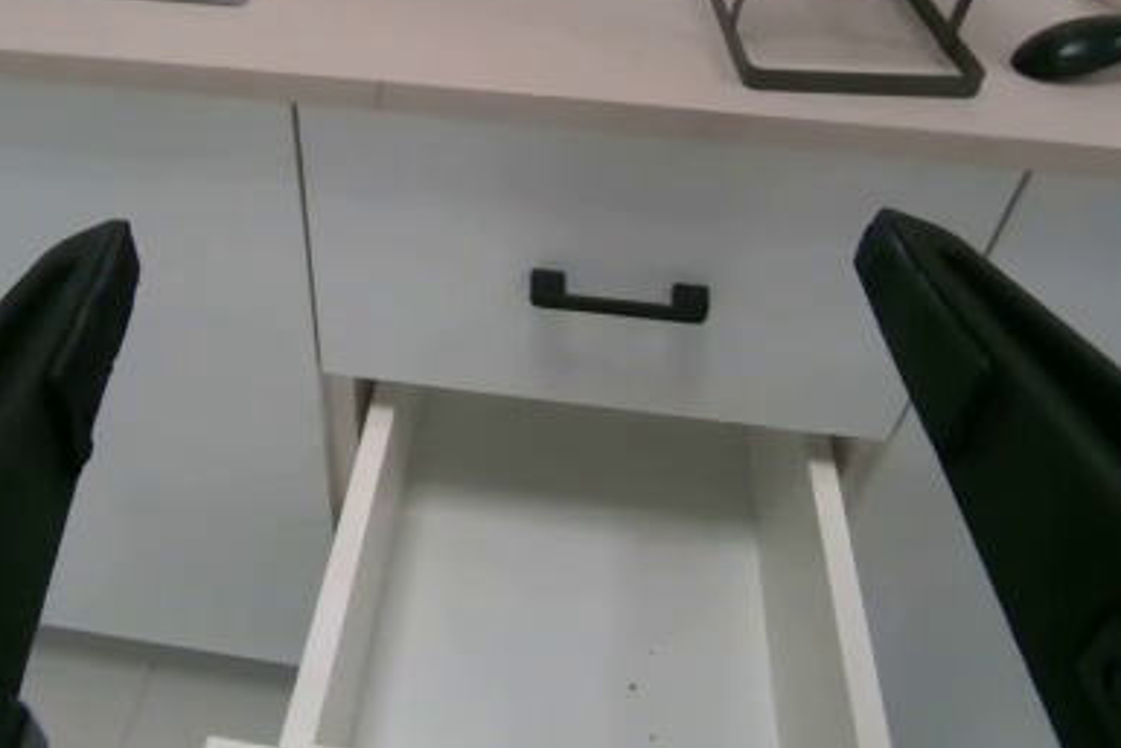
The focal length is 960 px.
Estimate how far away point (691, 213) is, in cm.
52.3
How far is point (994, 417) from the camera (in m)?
0.102
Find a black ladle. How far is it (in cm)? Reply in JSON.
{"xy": [1090, 45], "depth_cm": 48.2}
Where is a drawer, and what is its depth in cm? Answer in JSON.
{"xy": [592, 615], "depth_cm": 71.6}
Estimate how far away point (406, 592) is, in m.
0.725
